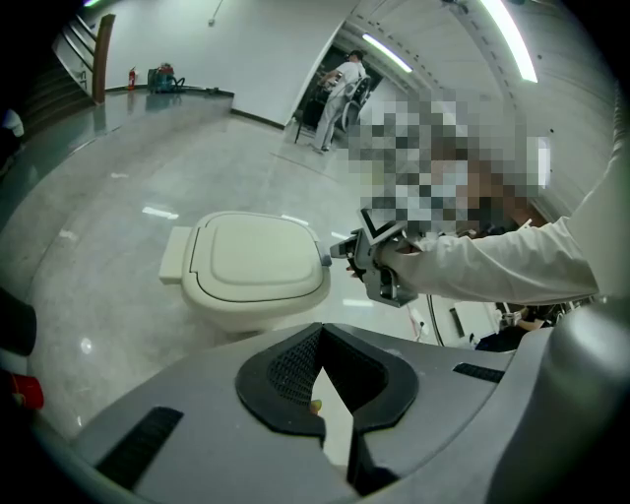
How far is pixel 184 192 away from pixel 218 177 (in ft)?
0.866

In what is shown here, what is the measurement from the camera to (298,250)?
0.300 metres

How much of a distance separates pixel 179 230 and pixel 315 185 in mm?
1344

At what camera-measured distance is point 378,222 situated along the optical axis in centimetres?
18.3

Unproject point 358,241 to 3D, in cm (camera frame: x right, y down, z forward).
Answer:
(5.8, -1.4, 20.9)

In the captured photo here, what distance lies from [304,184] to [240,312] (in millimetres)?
1310

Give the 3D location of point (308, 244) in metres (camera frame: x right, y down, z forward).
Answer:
(-0.021, -0.014, 0.324)

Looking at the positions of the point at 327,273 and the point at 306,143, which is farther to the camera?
the point at 306,143

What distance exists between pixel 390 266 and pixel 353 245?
0.232ft

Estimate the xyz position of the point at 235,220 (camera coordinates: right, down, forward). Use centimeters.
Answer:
(-16.3, -6.2, 26.9)

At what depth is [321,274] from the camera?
11.68 inches

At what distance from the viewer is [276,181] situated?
111.8 centimetres

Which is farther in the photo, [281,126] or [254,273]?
[281,126]

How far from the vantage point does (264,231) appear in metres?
0.285

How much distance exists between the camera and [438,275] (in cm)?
14.5

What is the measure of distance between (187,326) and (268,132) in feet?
8.237

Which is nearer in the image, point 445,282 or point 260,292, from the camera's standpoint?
point 445,282

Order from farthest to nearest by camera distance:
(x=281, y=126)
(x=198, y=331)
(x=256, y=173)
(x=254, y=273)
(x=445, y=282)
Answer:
1. (x=281, y=126)
2. (x=256, y=173)
3. (x=198, y=331)
4. (x=254, y=273)
5. (x=445, y=282)

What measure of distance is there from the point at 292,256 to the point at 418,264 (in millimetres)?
211

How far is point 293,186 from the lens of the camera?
119.2cm

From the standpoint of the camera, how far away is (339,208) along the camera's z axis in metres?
1.335

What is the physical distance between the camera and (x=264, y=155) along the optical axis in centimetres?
131.9

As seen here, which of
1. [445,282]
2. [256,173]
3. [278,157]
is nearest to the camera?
[445,282]
